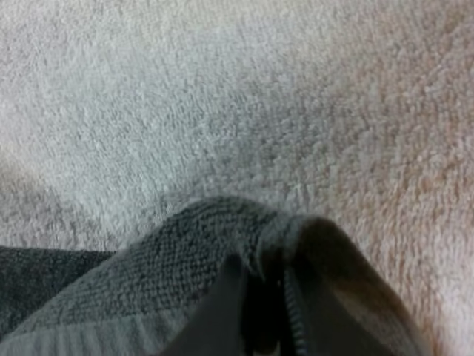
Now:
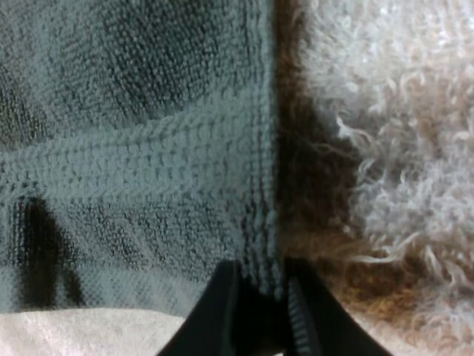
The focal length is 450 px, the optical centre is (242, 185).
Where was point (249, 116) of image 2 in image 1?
out of view
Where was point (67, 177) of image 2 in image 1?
out of view
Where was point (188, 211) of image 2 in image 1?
out of view
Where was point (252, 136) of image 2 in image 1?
out of view
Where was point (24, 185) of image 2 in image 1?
out of view
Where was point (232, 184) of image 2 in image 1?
out of view
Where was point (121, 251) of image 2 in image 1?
out of view
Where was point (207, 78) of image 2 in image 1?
out of view
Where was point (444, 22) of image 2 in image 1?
out of view
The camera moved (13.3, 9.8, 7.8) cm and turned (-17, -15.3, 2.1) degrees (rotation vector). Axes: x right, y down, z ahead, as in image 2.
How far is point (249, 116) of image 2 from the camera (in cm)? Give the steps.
In image 1: out of view, so can't triangulate
Depth by eye ≈ 10.9 cm
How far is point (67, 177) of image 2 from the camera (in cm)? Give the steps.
In image 1: out of view, so can't triangulate
Depth by eye ≈ 17.0 cm
